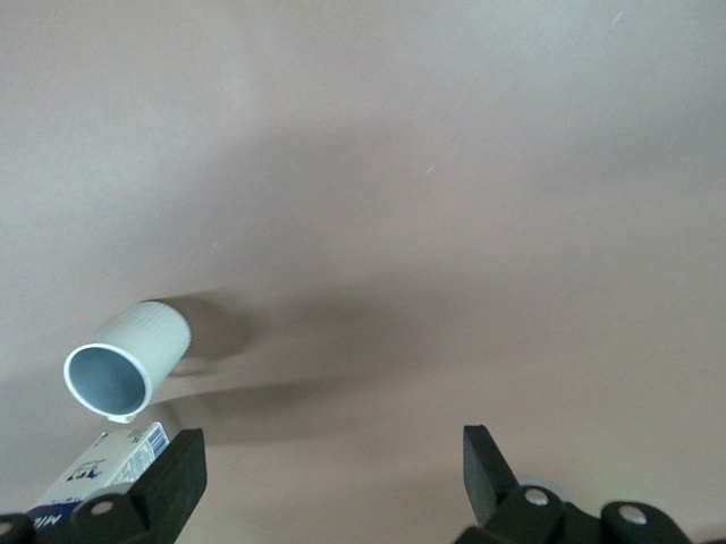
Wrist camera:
> Relative to the hand, does the cup fall on the left or right?
Left.
> find the forward offset of the cup from the fingertips along the gripper's axis
(Unit: cm)
27.4 centimeters.
